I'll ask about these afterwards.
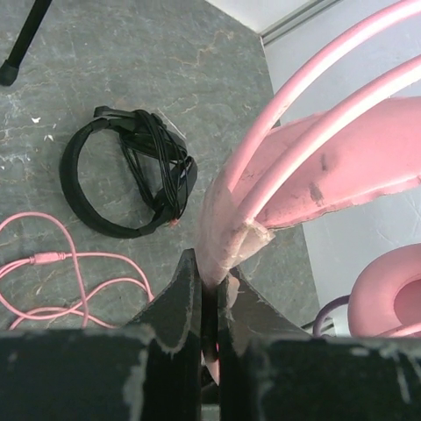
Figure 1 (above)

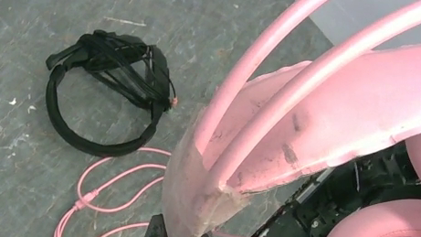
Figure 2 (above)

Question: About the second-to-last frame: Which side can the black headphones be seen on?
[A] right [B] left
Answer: [B] left

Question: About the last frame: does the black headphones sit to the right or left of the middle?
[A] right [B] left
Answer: [B] left

